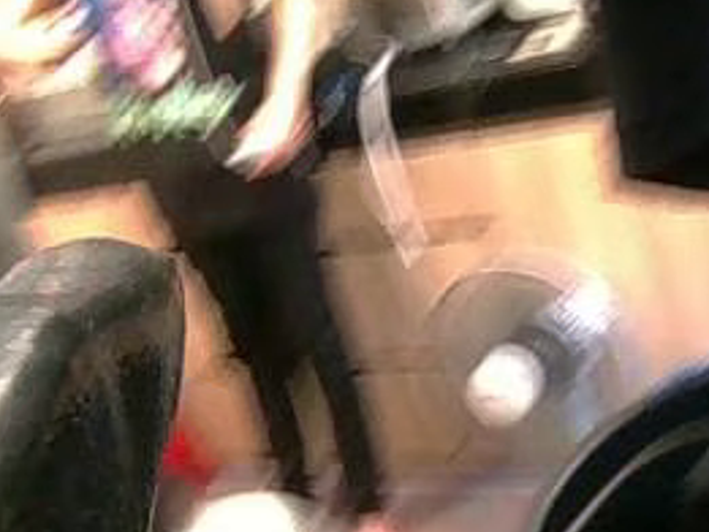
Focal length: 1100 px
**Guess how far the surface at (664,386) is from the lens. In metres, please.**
0.56 meters

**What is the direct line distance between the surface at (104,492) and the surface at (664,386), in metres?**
0.52 meters

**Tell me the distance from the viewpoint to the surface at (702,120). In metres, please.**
0.48 meters

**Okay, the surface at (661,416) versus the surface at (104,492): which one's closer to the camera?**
the surface at (104,492)

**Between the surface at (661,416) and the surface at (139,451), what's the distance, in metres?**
0.51 meters

